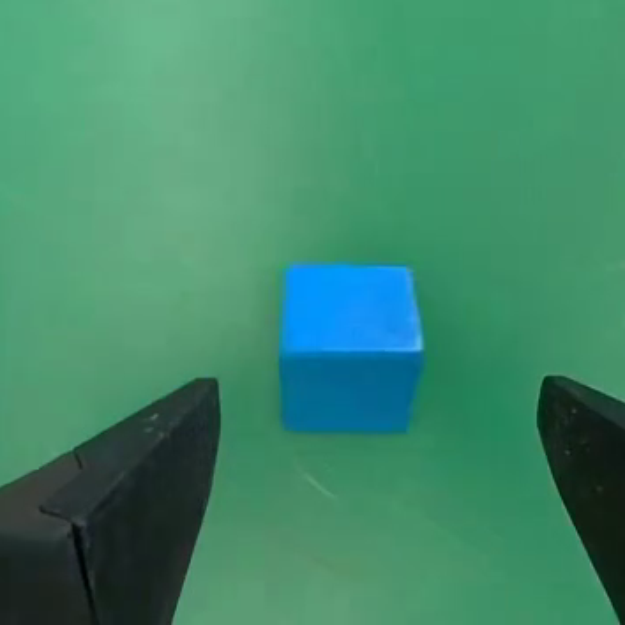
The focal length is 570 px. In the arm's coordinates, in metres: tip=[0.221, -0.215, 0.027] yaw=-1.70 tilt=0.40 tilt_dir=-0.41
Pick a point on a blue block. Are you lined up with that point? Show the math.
Blue block: at (350, 353)
Spot straight below the gripper: (363, 401)
Gap right in the image ≈ -0.004 m
Gap up in the image ≈ 0.011 m
Image right, in the arm's axes = (cos(yaw), sin(yaw)) = (cos(-1.70), sin(-1.70)) = (-0.129, -0.992)
Image up, in the arm's axes = (-sin(yaw), cos(yaw)) = (0.992, -0.129)
Move = gap right * image right + gap up * image up = -0.004 * (-0.129, -0.992) + 0.011 * (0.992, -0.129) = (0.011, 0.003) m
New position = tip + move = (0.221, -0.215) + (0.011, 0.003) = (0.232, -0.212) m
Length of the move = sqrt(0.011^2 + 0.003^2) = 0.011 m
Lined up (within 0.02 m)? 0.011 < 0.02, so yes
